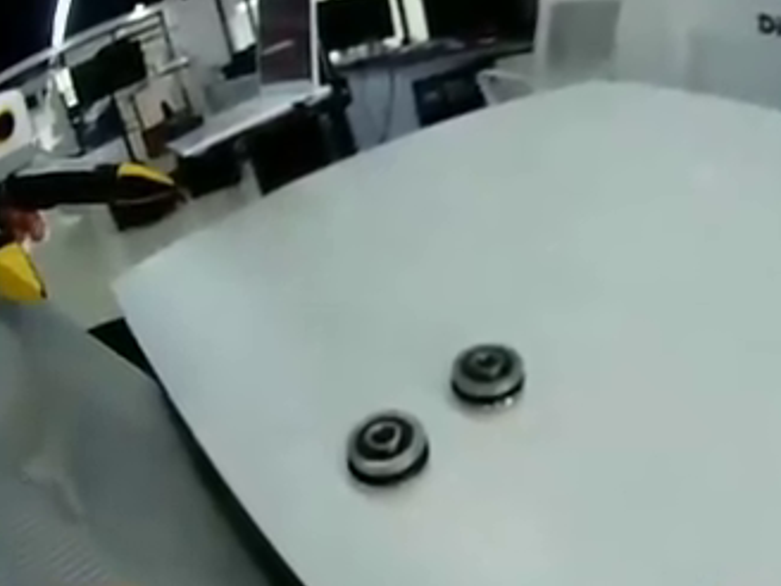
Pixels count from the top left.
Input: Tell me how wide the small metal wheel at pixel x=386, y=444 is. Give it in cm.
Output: 4.2cm
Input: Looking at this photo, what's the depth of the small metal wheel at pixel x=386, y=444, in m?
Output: 0.253m
